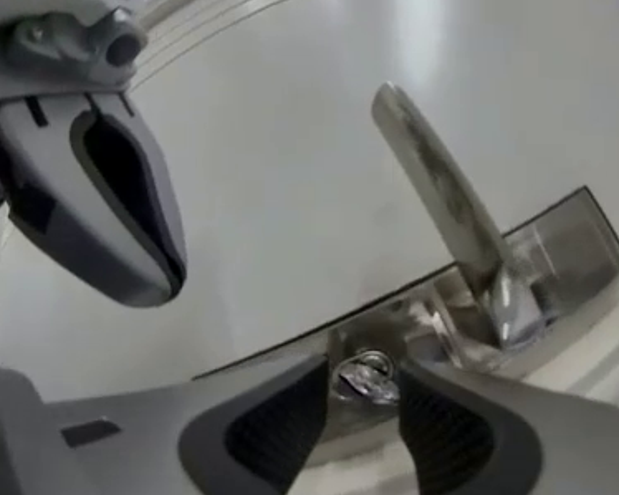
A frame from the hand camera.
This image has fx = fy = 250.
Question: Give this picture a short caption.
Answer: Gripper jaws at work on a pale surface

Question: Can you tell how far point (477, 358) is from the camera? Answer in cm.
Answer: 11.0 cm

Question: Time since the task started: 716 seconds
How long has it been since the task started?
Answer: 716 seconds

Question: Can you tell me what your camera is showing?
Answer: Dark-padded gripper jaws are around a small shiny item beside a clear, box-like object and a slanted silvery bar on a pale surface, with another grey gripper-like part at the upper left.

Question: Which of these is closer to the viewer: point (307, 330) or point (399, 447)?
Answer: point (399, 447)

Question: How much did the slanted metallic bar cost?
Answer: I can't tell from the photo.

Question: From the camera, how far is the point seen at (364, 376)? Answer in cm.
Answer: 13.2 cm

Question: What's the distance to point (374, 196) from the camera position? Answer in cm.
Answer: 16.6 cm

